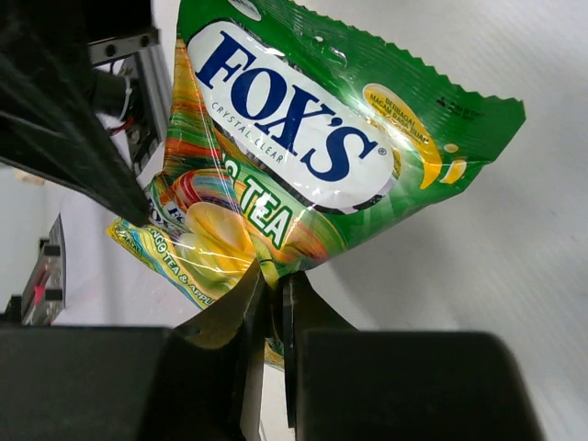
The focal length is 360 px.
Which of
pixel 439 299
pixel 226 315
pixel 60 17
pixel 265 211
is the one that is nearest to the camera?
pixel 226 315

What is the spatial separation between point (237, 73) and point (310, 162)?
0.151 ft

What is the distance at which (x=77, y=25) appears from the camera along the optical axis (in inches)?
5.72

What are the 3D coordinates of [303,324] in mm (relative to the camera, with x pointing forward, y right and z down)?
(80, 2, 22)

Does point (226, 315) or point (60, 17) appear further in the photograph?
point (60, 17)

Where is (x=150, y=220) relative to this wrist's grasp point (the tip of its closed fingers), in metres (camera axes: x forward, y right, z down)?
(0.013, -0.059, -0.019)

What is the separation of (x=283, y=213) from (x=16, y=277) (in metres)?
2.626

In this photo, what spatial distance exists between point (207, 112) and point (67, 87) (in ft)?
0.144

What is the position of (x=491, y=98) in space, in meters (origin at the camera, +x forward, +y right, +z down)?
(0.097, 0.054, -0.035)

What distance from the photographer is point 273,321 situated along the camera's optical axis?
124mm

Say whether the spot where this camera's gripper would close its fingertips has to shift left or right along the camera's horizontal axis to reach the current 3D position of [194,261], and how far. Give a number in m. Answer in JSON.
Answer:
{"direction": "left", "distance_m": 0.039}

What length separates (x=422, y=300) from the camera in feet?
0.662

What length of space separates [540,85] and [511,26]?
38 mm

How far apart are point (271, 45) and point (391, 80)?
0.148 feet

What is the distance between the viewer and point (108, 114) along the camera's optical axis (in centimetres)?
53.2

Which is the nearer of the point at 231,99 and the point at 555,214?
the point at 231,99

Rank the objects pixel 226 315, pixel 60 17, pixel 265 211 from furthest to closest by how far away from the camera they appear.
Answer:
pixel 60 17 → pixel 265 211 → pixel 226 315

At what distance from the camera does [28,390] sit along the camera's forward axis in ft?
0.100

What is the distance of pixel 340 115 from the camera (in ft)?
0.369

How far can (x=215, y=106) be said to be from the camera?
0.423 ft

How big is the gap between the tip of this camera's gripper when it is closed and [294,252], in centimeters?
3.6

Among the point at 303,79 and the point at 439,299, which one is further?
the point at 439,299

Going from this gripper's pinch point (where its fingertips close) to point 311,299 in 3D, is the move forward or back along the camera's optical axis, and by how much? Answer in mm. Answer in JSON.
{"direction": "back", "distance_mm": 52}

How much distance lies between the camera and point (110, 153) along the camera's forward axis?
0.120m

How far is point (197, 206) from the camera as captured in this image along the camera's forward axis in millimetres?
148

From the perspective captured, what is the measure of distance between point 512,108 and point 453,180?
0.080 ft

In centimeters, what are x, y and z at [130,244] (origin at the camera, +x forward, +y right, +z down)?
(17.7, -8.1, 0.9)
